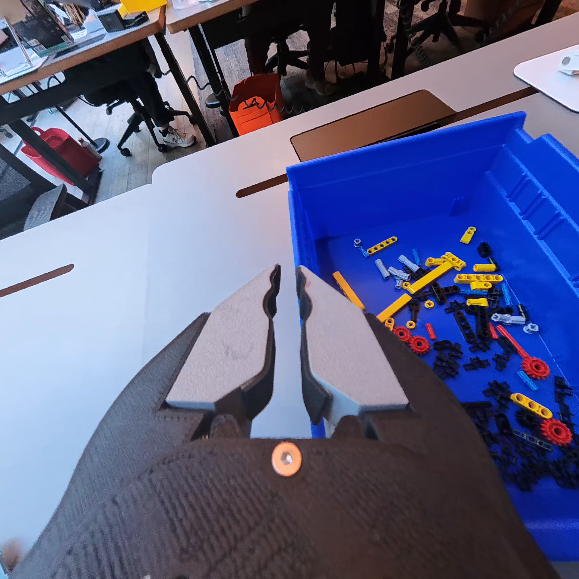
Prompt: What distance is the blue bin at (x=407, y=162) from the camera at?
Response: Estimated at 237 mm.

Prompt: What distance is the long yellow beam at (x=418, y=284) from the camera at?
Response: Estimated at 246 mm.

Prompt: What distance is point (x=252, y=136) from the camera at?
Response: Estimated at 470 mm.

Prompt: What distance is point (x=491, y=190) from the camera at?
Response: Estimated at 243 mm.

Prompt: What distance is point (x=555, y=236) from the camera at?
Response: Estimated at 190 mm.

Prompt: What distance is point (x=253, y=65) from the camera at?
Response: Estimated at 1652 mm.

